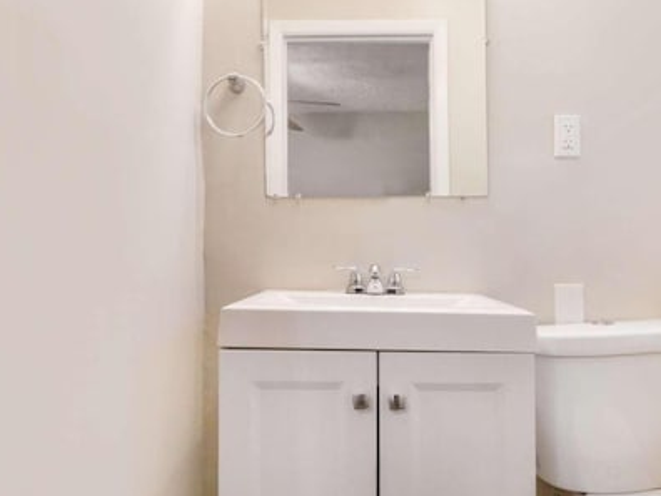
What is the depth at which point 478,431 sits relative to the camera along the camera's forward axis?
102 cm

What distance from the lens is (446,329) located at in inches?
40.5

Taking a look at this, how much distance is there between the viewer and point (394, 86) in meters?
1.45

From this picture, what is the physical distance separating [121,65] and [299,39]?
62cm

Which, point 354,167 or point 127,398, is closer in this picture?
point 127,398

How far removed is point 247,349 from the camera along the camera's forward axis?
106 centimetres

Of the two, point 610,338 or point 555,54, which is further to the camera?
point 555,54

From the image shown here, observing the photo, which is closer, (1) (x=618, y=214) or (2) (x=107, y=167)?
(2) (x=107, y=167)

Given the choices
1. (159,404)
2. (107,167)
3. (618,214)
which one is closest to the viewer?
(107,167)

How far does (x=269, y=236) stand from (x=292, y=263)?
10cm

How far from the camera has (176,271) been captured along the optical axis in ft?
4.11

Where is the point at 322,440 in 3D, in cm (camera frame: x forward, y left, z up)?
(105, 1, -39)

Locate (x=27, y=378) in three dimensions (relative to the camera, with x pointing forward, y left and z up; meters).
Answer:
(0.70, 0.39, -0.17)

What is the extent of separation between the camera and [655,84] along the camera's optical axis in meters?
1.42

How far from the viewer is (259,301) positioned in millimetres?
1216

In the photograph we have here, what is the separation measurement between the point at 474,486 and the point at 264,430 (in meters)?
0.43

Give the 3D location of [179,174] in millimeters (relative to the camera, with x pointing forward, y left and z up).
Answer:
(1283, 359, 174)

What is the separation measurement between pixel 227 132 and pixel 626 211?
1109 mm

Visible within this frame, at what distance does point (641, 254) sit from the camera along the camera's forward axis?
4.58 feet

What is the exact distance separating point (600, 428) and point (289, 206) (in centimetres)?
95

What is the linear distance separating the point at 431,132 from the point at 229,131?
0.56 meters

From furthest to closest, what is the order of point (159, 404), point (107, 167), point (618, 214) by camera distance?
1. point (618, 214)
2. point (159, 404)
3. point (107, 167)

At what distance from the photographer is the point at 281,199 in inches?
57.8
